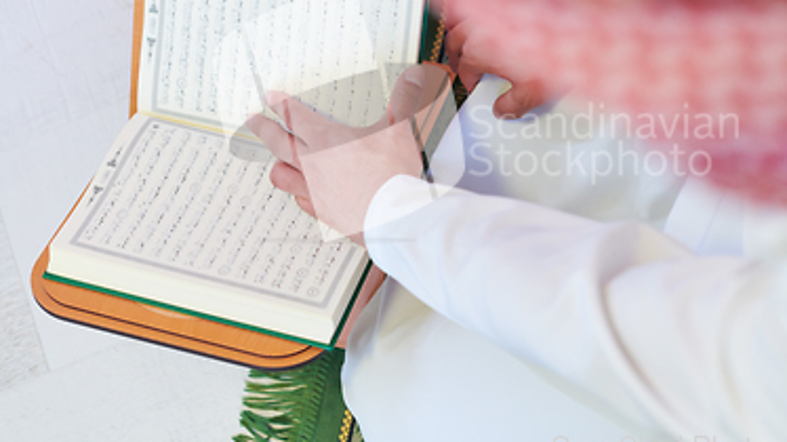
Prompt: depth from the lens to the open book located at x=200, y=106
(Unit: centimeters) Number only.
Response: 79.5

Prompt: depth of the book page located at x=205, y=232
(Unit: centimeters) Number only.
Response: 75.0

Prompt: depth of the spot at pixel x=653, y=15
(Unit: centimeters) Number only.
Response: 31.6

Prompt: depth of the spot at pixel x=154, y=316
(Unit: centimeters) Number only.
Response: 74.1

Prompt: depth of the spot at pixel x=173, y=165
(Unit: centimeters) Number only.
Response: 77.6

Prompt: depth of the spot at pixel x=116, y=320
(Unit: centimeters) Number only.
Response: 74.4

